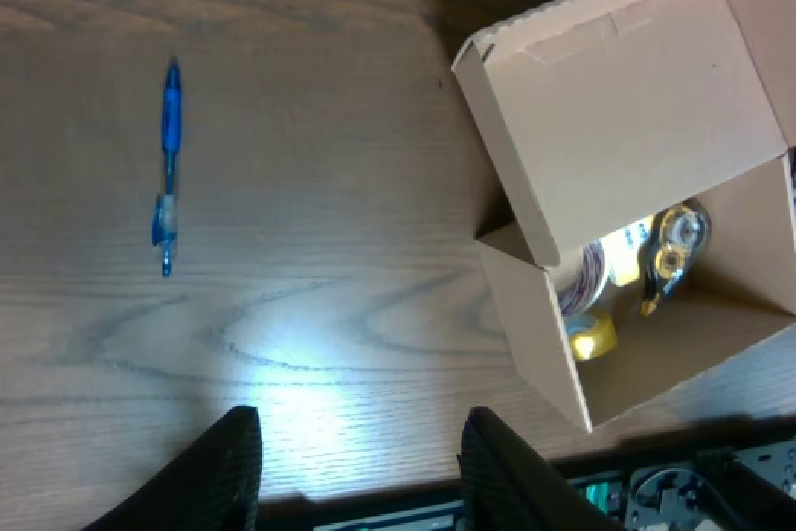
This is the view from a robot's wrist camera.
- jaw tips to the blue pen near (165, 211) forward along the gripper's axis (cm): 25.1
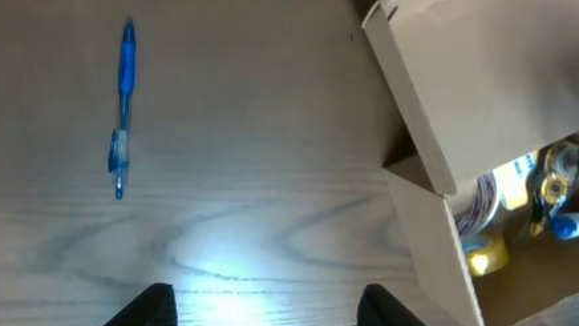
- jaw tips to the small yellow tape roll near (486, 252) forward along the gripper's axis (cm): 23.9
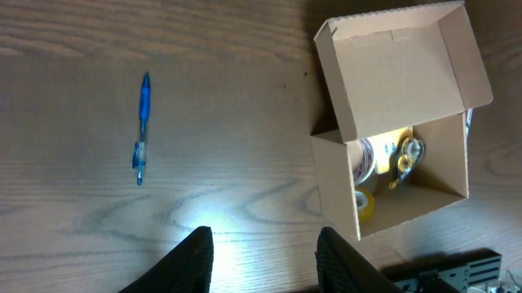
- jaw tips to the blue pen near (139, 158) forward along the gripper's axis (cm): 23.2
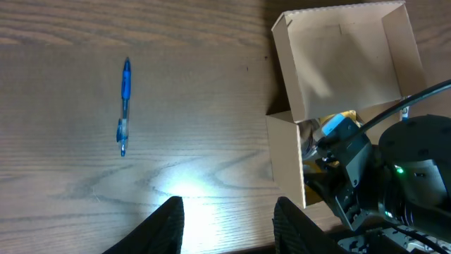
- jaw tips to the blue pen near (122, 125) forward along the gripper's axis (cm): 23.9
